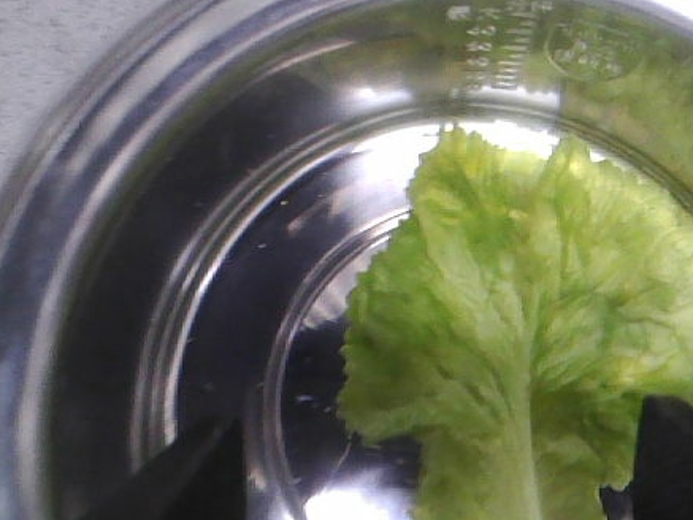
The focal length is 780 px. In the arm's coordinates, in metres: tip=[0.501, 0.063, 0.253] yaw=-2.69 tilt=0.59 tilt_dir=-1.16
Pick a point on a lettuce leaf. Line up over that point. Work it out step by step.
Lettuce leaf: at (543, 294)
Spot straight below the gripper: (415, 442)
Gap right in the image ≈ 0.038 m
Gap up in the image ≈ 0.045 m
Image right, in the arm's axes = (cos(yaw), sin(yaw)) = (cos(-2.69), sin(-2.69)) = (-0.900, -0.436)
Image up, in the arm's axes = (-sin(yaw), cos(yaw)) = (0.436, -0.900)
Move = gap right × image right + gap up × image up = 0.038 × (-0.900, -0.436) + 0.045 × (0.436, -0.900) = (-0.015, -0.057) m
Target = tip + move = (0.501, 0.063) + (-0.015, -0.057) = (0.486, 0.006) m
Distance to move = √((-0.015)² + (-0.057)²) = 0.059 m
Lined up to begin with (within 0.02 m)? 0.059 ≥ 0.02, so no
